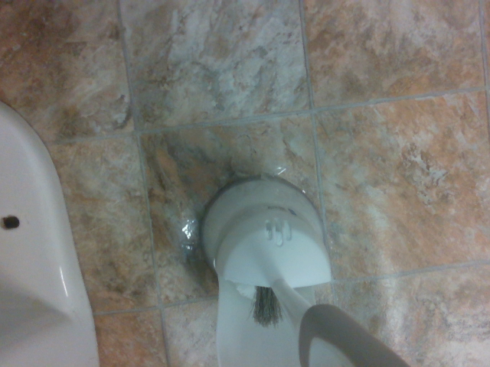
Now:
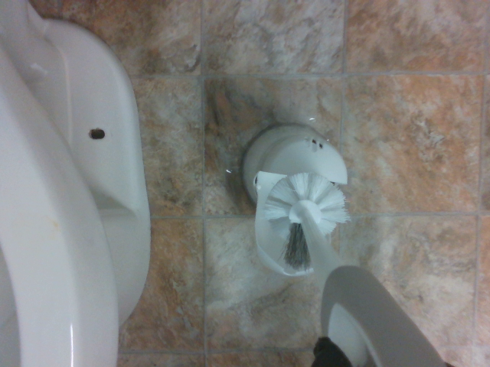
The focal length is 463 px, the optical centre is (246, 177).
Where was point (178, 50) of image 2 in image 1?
[103, 105]
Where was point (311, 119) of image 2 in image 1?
[280, 168]
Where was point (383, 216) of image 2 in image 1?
[385, 278]
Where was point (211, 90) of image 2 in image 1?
[150, 148]
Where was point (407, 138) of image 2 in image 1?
[401, 178]
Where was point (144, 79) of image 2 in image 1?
[63, 145]
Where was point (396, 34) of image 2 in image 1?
[370, 55]
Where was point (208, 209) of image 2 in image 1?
[165, 296]
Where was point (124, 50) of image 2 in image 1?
[34, 113]
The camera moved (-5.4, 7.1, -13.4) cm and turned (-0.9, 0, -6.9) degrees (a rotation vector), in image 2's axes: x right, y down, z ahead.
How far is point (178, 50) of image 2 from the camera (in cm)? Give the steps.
Match in image 1: (103, 105)
Lens distortion: small
Corrected for the turn = (103, 105) rotated by (0.9, 0, 6.9) degrees = (113, 81)
Parallax in x = 113 - 178 = -65 px
Pixels from centre = 113 - 246 = -133 px
Depth = (focal length × move right - pixels from centre × move ahead) / parallax = (463 × (-5.4) - (-133) × (-13.4)) / (-65) = (-2500.2 - 1782.2) / (-65) = -4282.4 / (-65) = 65.9 cm
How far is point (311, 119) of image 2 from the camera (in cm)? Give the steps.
Match in image 1: (280, 168)
Lens distortion: small
Corrected for the turn = (280, 168) rotated by (0.9, 0, 6.9) degrees = (281, 165)
Parallax in y = 165 - 119 = 46 px
Pixels from centre = 165 - 177 = -12 px
Depth = (focal length × move down - pixels from centre × move ahead) / parallax = (463 × 7.1 - (-12) × (-13.4)) / 46 = (3287.3 - 160.8) / 46 = 3126.5 / 46 = 68.0 cm
